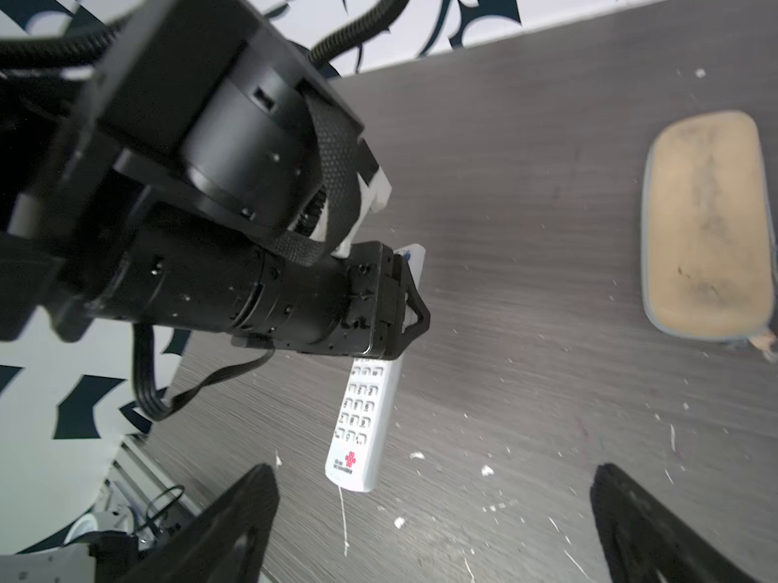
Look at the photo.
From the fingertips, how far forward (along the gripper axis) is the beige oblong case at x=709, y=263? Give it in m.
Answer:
0.157 m.
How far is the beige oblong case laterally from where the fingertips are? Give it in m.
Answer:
0.202 m right.
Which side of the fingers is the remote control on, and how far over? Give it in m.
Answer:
0.054 m left.
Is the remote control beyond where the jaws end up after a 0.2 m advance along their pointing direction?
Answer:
No.
